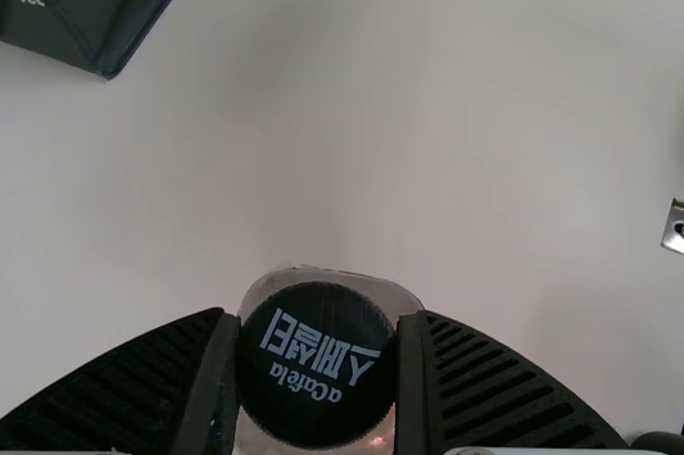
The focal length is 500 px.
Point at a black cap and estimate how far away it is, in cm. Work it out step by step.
Location: (316, 360)
Edge pixels: (316, 282), (316, 447)
Size in the image = 447 - 282 = 165 px
Physical size ≈ 3.8 cm
Distance from the camera = focal length * physical size / size in the image = 500 * 3.8 / 165 = 11.5 cm
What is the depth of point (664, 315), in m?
0.324
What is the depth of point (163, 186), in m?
0.360
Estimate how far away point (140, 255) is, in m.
0.344
